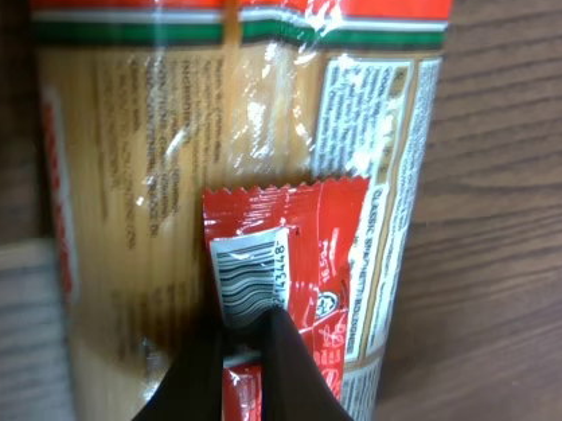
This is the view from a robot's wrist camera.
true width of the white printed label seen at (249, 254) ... 0.6 inches
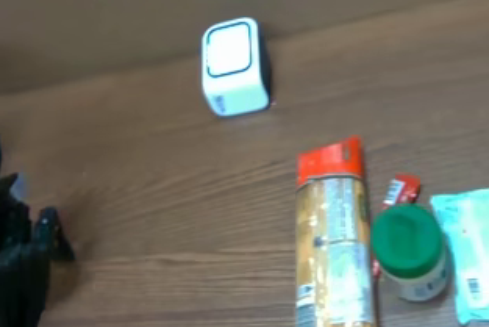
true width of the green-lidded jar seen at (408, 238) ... 2.4 inches
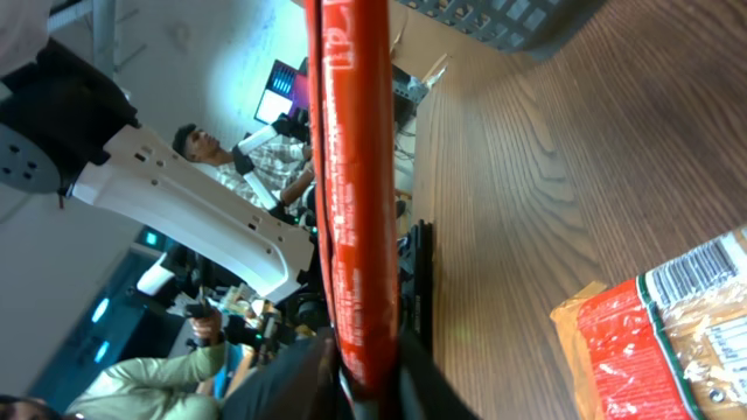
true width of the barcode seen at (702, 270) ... 0.9 inches
